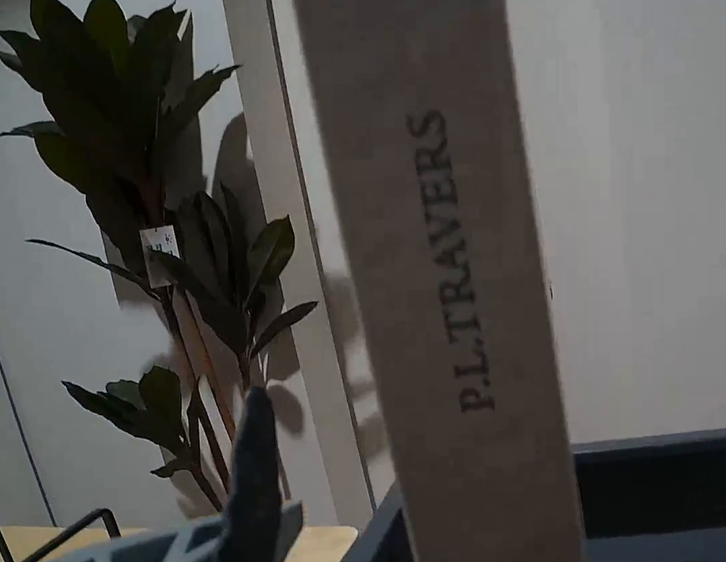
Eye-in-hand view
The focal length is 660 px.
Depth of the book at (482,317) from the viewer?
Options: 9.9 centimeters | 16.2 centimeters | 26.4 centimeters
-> 9.9 centimeters
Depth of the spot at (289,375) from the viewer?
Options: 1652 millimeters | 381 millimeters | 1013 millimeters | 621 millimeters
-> 1652 millimeters
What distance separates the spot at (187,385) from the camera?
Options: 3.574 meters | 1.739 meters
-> 1.739 meters
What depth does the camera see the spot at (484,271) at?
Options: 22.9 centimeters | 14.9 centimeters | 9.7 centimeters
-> 9.7 centimeters
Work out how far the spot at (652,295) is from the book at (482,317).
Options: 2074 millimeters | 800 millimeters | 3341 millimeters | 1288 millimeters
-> 1288 millimeters
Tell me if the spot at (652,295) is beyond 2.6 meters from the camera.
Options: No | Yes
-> No
